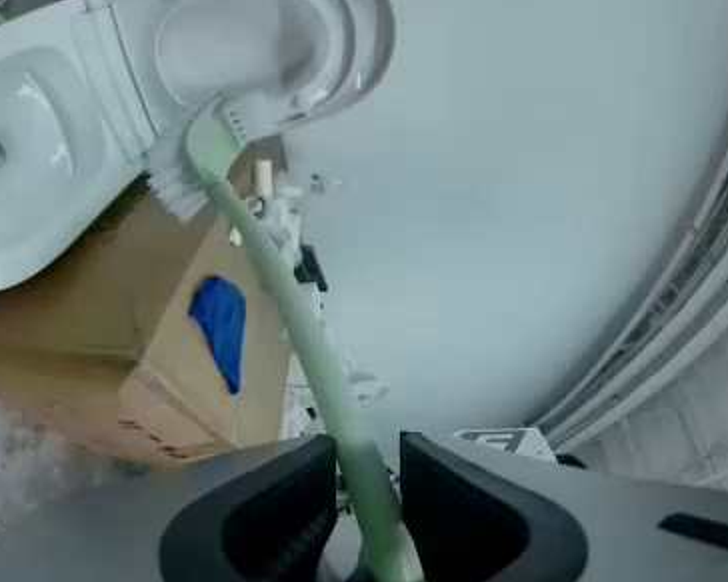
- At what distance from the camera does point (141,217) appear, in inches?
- From the lens, point (141,217) is about 20.3 in away.
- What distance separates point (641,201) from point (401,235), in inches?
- The Euclidean distance from point (641,201) to point (401,235) measures 41.5 in.
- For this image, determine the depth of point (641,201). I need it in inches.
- The estimated depth of point (641,201) from the camera is 38.1 in.
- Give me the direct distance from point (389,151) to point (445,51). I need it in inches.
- Going straight from point (389,151) to point (445,51) covers 13.0 in.
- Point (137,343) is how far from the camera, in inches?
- Seen from the camera, point (137,343) lies at a depth of 13.1 in.
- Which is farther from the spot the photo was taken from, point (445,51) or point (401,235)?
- As for point (445,51) and point (401,235), the farther away is point (401,235).
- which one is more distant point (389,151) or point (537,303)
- Between point (389,151) and point (537,303), the one lying at greater depth is point (537,303).
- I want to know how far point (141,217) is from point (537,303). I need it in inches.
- As the crow flies, point (141,217) to point (537,303) is 62.7 in.
